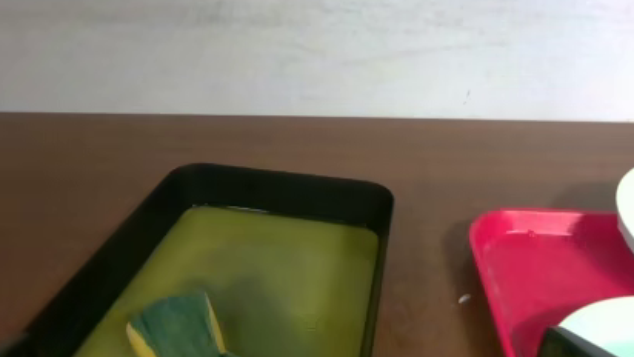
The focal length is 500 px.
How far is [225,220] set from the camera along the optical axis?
1.389 ft

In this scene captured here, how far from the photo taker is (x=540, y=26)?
1.842 feet

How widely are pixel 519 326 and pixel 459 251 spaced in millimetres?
82

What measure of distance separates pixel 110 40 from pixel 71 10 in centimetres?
5.4

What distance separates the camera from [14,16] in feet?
1.883

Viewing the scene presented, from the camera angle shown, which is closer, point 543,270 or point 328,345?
point 328,345

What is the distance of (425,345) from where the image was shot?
1.031 feet

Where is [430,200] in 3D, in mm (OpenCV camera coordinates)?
(102, 20, 459)

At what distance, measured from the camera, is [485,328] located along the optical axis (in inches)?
12.92

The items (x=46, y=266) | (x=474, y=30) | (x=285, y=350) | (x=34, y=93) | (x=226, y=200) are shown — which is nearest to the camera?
(x=285, y=350)

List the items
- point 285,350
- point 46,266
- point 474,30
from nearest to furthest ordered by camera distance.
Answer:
point 285,350 → point 46,266 → point 474,30

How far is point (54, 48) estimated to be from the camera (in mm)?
593

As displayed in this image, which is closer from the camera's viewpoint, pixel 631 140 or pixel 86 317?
pixel 86 317

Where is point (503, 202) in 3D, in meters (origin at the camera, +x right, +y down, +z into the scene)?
(0.168, 0.022, 0.458)

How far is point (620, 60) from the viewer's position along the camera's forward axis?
57.7 centimetres

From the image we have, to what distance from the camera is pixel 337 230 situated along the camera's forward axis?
41.2cm

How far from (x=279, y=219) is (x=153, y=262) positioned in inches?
4.30

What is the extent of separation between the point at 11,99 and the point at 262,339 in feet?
1.718

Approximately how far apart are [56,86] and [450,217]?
1.653ft

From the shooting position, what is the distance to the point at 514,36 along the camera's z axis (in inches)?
22.36

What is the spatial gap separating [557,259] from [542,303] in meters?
0.057

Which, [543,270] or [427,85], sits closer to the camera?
[543,270]

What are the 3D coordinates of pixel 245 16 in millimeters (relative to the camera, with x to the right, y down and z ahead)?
(-82, -185, 567)
